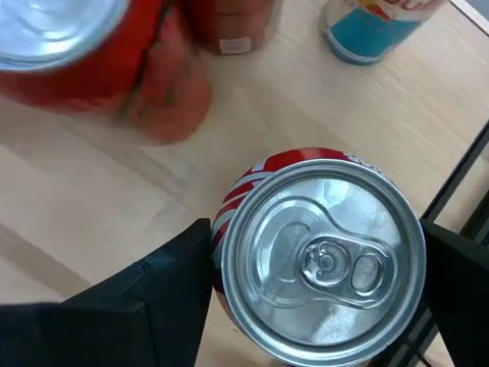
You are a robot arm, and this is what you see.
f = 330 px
Input: If the Coca-Cola can near 320,245 and the large red can near 96,56 traded places, would the large red can near 96,56 then be on the right or left of the Coca-Cola can near 320,245 in the photo?
Output: right
Input: If the lens is focused on the Coca-Cola can near 320,245, should I tell the photographer to turn the focus nearer or farther to sharpen the blue can near 368,25?
Output: farther
Input: If the gripper was sweeping leftward in the camera view to line up with the large red can near 96,56 and stopped now, which describes its error, overshot or stopped short?
Output: stopped short
Input: A robot must accept the correct claim about distance to the camera. Which does it accept: the large red can near 96,56 is nearer or the blue can near 368,25 is nearer?
Output: the large red can is nearer
Input: Suppose the photo is turned upside down. Does the Coca-Cola can near 320,245 end up nearer the top than the blue can near 368,25?
Output: yes
Input: If the robot shifts sideways to the camera's left, does it go toward or away from the blue can near 368,25?
Output: away from
